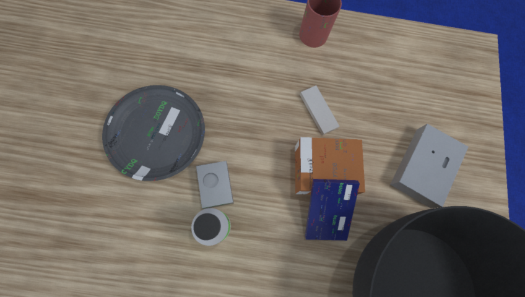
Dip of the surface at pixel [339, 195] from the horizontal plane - 40 degrees
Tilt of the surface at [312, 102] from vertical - 90 degrees
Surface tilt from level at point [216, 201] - 1 degree
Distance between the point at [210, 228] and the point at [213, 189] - 8.9 centimetres
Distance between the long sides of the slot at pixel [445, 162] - 0.6 centimetres
